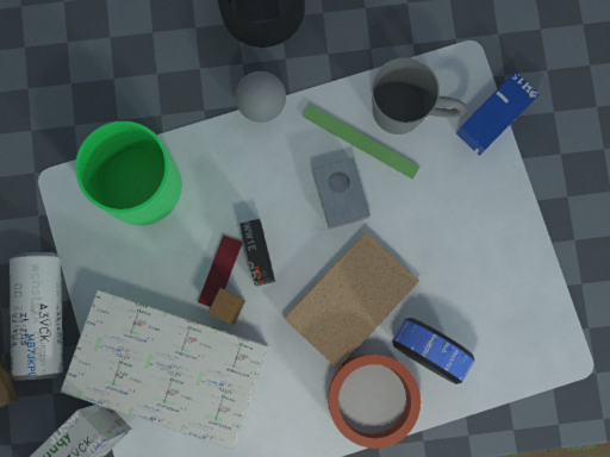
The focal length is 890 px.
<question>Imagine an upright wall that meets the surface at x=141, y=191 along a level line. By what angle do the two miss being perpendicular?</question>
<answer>Approximately 0°</answer>
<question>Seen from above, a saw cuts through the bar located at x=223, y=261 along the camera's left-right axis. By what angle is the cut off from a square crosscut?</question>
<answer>Approximately 20°</answer>
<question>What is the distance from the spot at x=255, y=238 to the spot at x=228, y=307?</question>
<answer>Approximately 9 centimetres</answer>
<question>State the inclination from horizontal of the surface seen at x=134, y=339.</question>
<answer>Approximately 0°</answer>
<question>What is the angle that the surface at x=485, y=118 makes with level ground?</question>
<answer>Approximately 0°</answer>
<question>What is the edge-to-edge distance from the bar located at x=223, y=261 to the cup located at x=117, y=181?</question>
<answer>Approximately 6 centimetres</answer>
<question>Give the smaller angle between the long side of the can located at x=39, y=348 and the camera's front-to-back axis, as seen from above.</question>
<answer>Approximately 3°</answer>
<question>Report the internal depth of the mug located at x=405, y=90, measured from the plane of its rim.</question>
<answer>Approximately 7 centimetres</answer>
